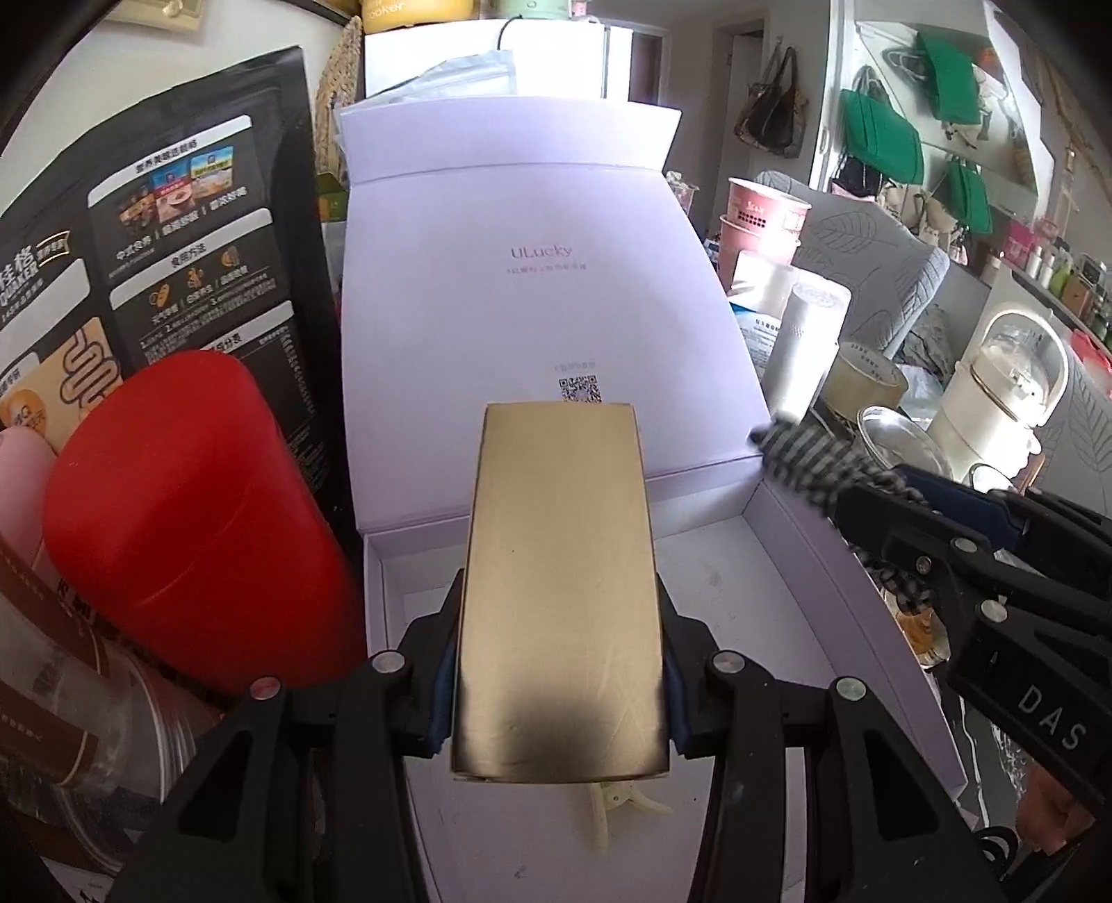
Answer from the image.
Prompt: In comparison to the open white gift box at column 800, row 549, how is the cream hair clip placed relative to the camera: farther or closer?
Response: Closer

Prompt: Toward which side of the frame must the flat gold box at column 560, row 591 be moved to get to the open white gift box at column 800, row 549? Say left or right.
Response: Right

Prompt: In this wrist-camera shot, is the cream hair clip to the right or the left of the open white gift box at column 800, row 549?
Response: Left

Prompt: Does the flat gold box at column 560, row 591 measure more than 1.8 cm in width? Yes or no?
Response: Yes

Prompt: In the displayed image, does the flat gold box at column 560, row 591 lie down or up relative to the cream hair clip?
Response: Up

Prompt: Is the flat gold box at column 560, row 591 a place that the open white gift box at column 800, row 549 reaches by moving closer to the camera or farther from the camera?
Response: Closer

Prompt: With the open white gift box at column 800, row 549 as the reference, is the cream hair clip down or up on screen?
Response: Down

